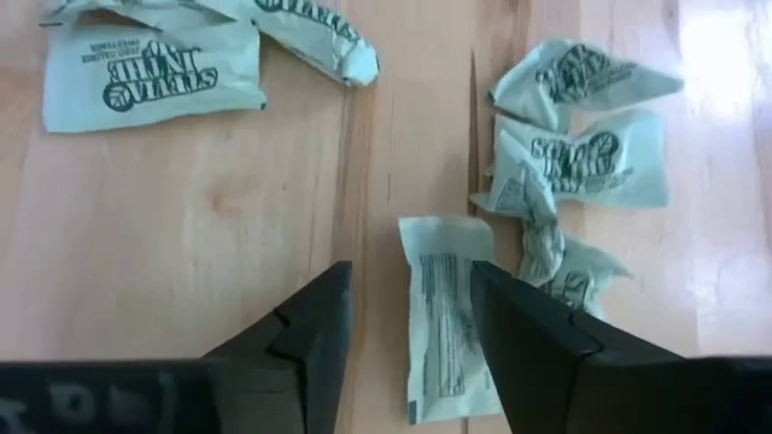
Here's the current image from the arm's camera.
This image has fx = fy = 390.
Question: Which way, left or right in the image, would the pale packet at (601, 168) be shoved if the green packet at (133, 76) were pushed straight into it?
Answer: right

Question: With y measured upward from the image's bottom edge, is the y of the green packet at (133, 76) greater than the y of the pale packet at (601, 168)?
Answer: yes

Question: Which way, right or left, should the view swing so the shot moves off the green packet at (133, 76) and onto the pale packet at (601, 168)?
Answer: right

